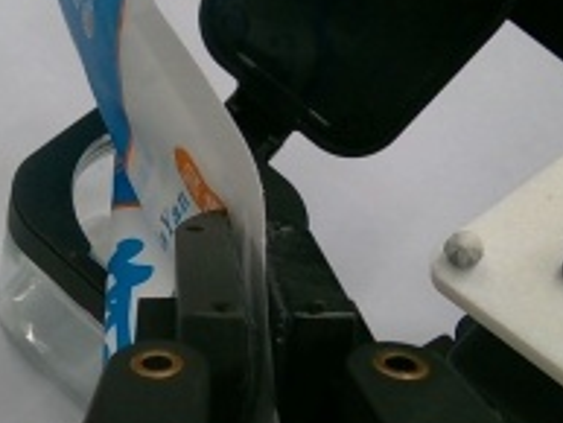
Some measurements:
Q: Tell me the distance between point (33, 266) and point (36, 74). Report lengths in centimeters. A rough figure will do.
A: 15cm
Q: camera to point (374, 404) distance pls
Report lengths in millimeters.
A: 69mm
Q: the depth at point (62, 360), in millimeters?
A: 204mm
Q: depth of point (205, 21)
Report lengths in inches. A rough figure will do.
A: 8in
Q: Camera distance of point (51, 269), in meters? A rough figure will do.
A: 0.16m
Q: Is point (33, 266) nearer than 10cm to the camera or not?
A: No
